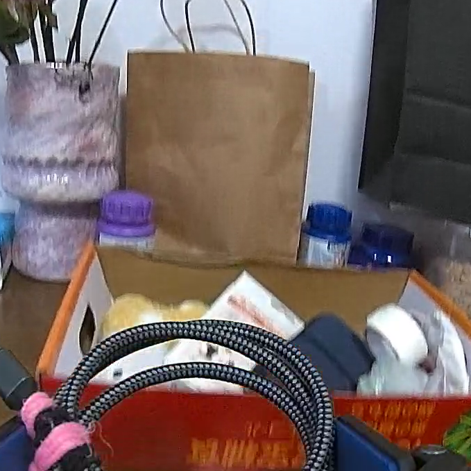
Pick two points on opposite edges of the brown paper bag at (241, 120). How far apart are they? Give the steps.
Real span ≈ 21.1 cm
Edges: (126, 115), (310, 124)
Span in pixels = √((310 - 126)² + (124 - 115)²) = 184 px
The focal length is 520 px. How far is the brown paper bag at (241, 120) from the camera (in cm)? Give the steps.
Depth = focal length × real span / span in pixels = 520 × 21.1 / 184 = 59.6 cm
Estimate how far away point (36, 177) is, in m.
0.517
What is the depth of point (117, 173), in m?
0.586
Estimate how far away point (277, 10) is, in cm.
55.3
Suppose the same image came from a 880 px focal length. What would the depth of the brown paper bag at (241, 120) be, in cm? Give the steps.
Depth = focal length × real span / span in pixels = 880 × 21.1 / 184 = 100.9 cm
